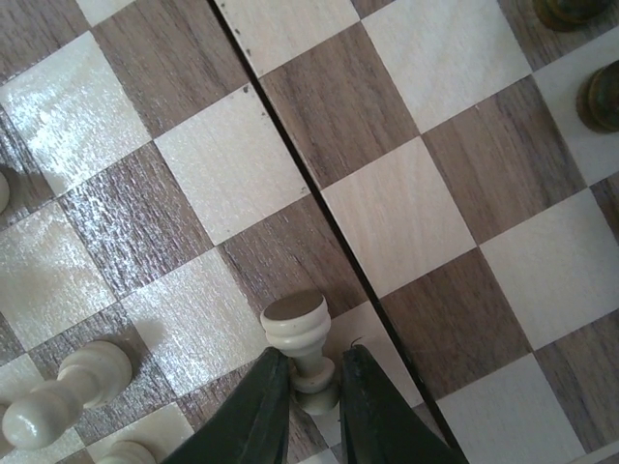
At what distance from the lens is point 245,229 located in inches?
3.73

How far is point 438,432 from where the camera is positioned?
0.321ft

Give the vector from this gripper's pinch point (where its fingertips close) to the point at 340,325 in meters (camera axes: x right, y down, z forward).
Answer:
(0.007, -0.010, 0.001)

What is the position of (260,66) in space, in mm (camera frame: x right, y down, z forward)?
(-12, -40, 91)

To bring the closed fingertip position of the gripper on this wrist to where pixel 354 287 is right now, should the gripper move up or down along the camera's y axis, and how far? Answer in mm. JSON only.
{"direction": "up", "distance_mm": 20}

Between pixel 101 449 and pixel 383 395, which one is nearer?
pixel 383 395

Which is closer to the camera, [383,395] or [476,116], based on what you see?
[383,395]

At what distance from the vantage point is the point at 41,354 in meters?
0.10

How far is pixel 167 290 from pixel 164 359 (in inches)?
0.73

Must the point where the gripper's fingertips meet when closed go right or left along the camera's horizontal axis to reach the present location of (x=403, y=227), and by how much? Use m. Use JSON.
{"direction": "right", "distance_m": 0.022}

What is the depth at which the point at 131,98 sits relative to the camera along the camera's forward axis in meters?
0.09

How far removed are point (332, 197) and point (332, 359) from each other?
0.04 metres

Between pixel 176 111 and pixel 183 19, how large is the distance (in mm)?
22

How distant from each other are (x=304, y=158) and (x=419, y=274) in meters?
0.04

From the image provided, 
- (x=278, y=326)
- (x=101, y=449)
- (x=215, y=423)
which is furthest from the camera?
(x=101, y=449)

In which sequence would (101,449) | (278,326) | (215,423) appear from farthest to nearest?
(101,449), (278,326), (215,423)

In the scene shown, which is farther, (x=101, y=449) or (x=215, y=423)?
(x=101, y=449)

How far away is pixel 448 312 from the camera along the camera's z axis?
9.4 centimetres

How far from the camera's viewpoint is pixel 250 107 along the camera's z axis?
3.63 inches

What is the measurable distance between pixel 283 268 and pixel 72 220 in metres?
0.06

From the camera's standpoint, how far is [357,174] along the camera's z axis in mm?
92

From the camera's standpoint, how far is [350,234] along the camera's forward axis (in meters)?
0.09

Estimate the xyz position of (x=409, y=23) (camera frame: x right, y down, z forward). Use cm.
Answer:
(2.4, -4.9, 8.9)

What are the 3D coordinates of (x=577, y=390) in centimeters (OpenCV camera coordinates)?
(6.8, 4.0, 9.5)

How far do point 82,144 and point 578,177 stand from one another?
12.3 cm

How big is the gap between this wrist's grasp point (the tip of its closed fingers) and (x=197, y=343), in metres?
0.03

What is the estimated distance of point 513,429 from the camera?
0.316 feet
